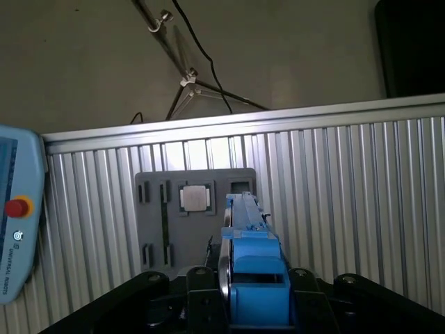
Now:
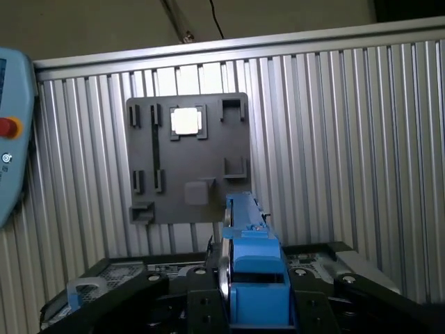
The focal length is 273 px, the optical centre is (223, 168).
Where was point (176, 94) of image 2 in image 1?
[185, 169]
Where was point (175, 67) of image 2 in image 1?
[183, 142]
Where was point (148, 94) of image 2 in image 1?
[157, 169]
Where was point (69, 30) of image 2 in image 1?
[72, 57]
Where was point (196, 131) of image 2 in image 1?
[204, 208]
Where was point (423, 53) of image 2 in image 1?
[429, 129]
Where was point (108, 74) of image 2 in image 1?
[117, 148]
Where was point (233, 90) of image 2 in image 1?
[241, 165]
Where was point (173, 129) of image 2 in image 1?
[182, 205]
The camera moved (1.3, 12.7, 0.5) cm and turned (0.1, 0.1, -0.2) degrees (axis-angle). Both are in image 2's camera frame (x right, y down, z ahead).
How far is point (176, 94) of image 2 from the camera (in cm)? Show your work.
In image 1: (185, 169)
Lens distortion: small
Corrected for the turn = (185, 169) rotated by (-0.1, -0.1, 0.2) degrees = (185, 169)
Disparity in y = 169 - 94 = 75 px
Pixels from centre = 169 - 168 = 1 px
Depth = (focal length * move down - pixels from centre * move ahead) / disparity = (273 * 12.7 - 1 * 0.5) / 75 = (3467.1 - 0.5) / 75 = 3466.6 / 75 = 46.2 cm
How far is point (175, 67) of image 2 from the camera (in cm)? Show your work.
In image 1: (183, 142)
Lens distortion: small
Corrected for the turn = (183, 142) rotated by (-0.1, -0.1, 0.2) degrees = (183, 142)
Disparity in y = 142 - 67 = 75 px
Pixels from centre = 142 - 168 = -26 px
Depth = (focal length * move down - pixels from centre * move ahead) / disparity = (273 * 12.7 - (-26) * 0.5) / 75 = (3467.1 - (-13)) / 75 = 3480.1 / 75 = 46.4 cm
